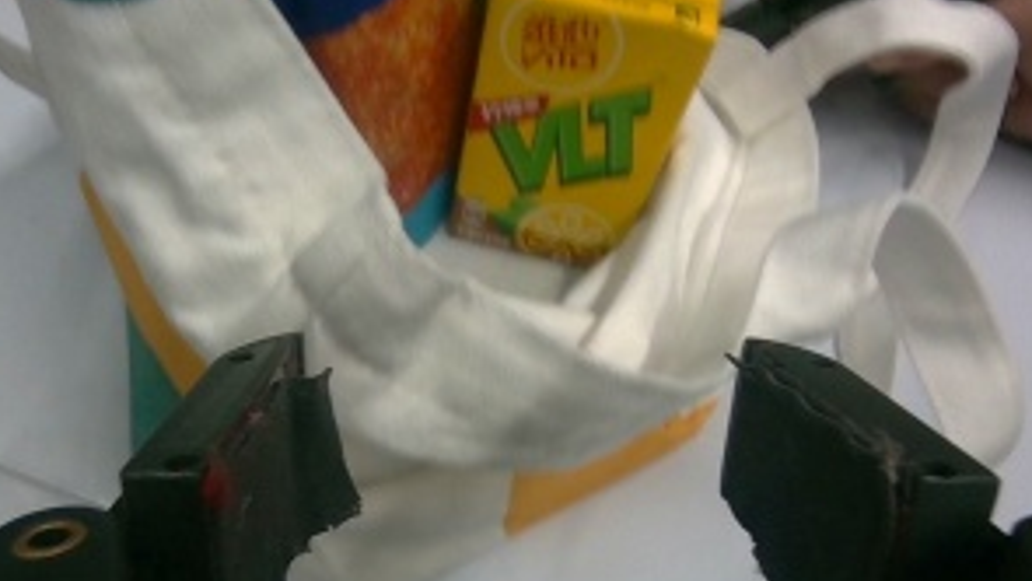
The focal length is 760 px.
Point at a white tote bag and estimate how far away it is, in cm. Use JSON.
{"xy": [509, 358], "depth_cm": 14.9}
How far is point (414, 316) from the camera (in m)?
0.144
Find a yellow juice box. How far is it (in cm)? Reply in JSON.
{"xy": [603, 12], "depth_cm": 20.4}
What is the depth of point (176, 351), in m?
0.201
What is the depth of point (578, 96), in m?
0.228
